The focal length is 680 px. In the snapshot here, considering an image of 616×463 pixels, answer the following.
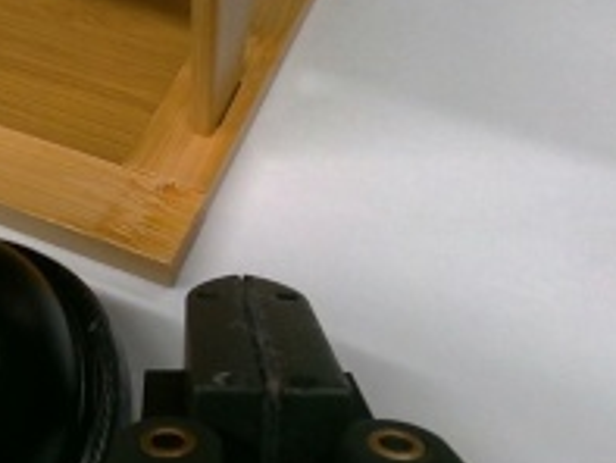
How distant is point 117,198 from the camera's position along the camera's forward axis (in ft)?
0.457

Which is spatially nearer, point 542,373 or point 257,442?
point 257,442

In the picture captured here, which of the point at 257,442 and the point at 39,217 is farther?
the point at 39,217

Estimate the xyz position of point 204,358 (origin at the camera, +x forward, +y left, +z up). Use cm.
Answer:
(8.0, 1.2, -1.5)

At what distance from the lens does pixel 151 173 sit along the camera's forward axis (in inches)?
5.69

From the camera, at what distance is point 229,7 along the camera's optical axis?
136 millimetres

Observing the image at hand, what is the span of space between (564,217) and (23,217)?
0.121 metres

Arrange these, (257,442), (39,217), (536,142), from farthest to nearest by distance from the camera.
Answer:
(536,142)
(39,217)
(257,442)

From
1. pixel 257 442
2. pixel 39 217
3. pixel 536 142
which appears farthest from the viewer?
pixel 536 142

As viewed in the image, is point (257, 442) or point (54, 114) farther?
point (54, 114)

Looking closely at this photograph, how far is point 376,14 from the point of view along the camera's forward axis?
198 mm

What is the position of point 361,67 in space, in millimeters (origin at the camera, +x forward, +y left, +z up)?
(187, -13, 42)

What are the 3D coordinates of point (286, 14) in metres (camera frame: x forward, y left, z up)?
(0.183, 0.007, 0.056)

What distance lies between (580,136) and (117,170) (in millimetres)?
113

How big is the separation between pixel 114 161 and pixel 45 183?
1.9cm

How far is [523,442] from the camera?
138mm

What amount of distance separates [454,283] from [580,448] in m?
0.040

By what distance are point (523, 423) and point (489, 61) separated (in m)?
0.098

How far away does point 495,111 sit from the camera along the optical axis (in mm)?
184

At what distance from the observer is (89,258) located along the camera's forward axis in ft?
0.461

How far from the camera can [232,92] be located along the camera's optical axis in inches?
6.34

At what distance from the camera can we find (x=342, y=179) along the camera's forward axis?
16.6 centimetres
